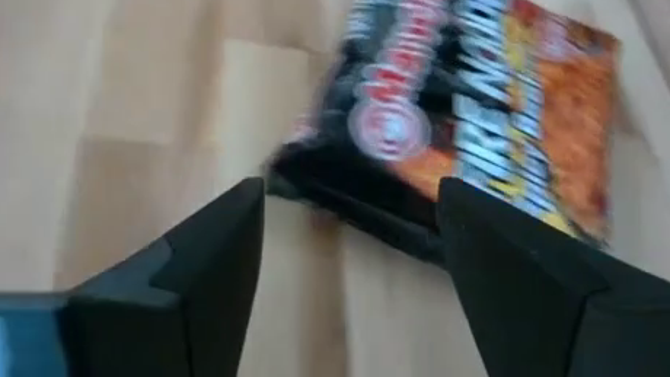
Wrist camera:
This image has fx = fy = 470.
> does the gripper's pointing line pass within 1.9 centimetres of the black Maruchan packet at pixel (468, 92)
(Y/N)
N
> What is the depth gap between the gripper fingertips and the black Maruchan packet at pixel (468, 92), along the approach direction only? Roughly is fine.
About 3 inches, forward only.
